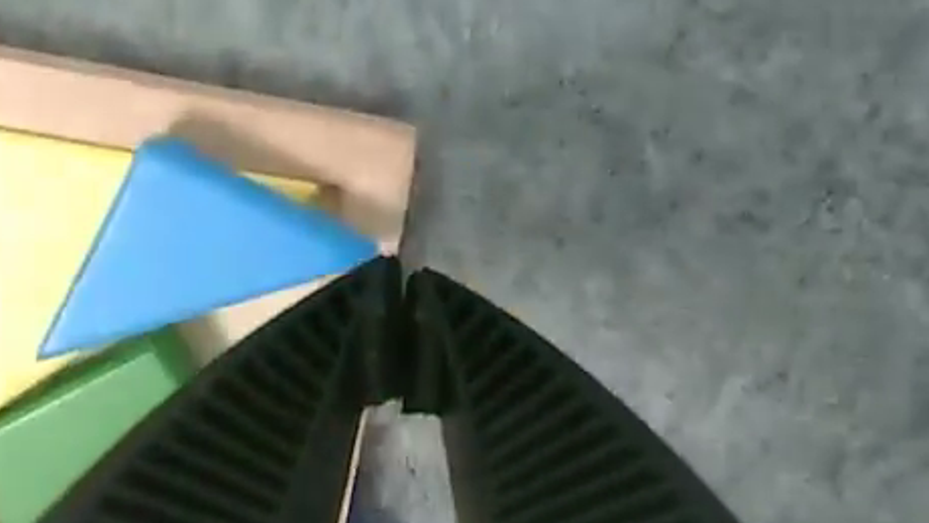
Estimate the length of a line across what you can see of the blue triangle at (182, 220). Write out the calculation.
Physical size ≈ 2.5 cm
Edges: (158, 139), (209, 309)
Size in the image = √((209 - 158)² + (309 - 139)²) = 177 px
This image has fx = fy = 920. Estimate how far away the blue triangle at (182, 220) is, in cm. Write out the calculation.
Depth = focal length · physical size / size in the image = 920 · 2.5 / 177 = 13.0 cm
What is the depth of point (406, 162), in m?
0.13
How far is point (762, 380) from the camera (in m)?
0.15
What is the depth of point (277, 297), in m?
0.14
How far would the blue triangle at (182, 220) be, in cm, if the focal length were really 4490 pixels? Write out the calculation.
Depth = focal length · physical size / size in the image = 4490 · 2.5 / 177 = 63.4 cm
